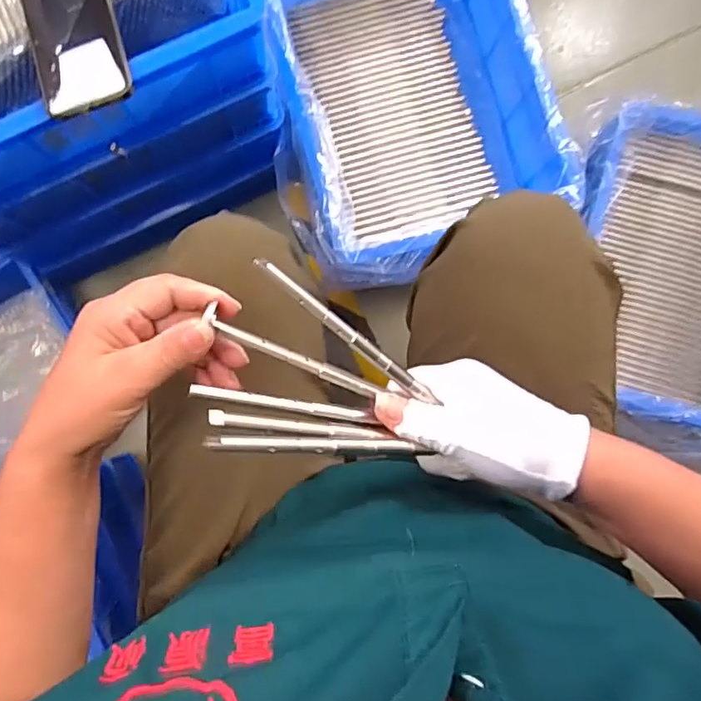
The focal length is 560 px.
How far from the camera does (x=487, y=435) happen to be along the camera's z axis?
0.333 metres

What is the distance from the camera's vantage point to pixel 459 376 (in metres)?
0.351

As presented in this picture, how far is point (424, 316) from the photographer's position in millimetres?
502

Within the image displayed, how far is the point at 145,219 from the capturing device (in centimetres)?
77.3

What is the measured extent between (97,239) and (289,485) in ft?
1.707

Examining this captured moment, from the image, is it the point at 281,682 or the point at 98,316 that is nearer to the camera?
the point at 281,682

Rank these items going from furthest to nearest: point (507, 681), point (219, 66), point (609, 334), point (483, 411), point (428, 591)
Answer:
point (219, 66), point (609, 334), point (483, 411), point (428, 591), point (507, 681)

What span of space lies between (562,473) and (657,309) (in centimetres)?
61.4

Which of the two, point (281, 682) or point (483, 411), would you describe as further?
point (483, 411)

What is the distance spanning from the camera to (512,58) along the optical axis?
28.54 inches

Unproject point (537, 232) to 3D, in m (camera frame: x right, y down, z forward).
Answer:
(0.135, -0.087, 0.422)

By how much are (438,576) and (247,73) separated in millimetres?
504

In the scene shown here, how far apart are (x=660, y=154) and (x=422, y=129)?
33.6cm

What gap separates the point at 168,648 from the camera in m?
0.221

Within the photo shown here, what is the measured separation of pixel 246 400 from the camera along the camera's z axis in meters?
0.321

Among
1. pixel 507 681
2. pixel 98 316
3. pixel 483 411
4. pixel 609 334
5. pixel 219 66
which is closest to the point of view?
pixel 507 681

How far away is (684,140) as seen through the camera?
80.3cm

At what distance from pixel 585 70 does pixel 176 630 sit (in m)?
0.969

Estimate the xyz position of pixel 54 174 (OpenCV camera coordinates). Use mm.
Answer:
(-312, -185, 548)

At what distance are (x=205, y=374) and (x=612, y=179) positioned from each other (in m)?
0.670

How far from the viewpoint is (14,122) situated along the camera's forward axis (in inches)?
17.63

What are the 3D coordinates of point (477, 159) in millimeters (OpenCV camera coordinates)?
(165, -254, 752)

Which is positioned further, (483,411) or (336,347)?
(336,347)
